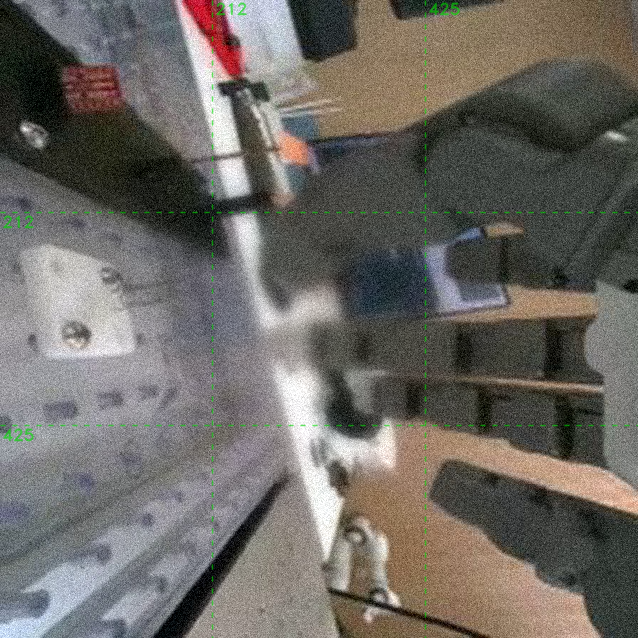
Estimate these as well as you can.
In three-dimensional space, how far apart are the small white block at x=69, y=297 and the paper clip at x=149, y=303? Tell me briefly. It comes to 6.4cm.
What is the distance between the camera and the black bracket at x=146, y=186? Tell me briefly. Depth: 21.2cm.
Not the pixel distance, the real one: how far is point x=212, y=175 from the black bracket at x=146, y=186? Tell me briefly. Straight line: 15.8cm.
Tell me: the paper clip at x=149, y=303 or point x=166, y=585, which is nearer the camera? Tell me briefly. Point x=166, y=585 is closest.
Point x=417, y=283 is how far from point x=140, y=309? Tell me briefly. The distance is about 84.2cm.
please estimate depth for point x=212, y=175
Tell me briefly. Roughly 35.7cm.
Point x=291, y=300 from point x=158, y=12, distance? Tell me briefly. I'd say 47.6cm.
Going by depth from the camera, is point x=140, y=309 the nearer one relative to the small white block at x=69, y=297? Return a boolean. false
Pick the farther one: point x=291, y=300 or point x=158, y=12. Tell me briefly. Point x=291, y=300.
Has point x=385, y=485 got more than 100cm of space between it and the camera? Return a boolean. true
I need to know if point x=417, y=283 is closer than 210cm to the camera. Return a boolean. true
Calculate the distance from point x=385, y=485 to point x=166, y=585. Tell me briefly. Around 250.3cm.
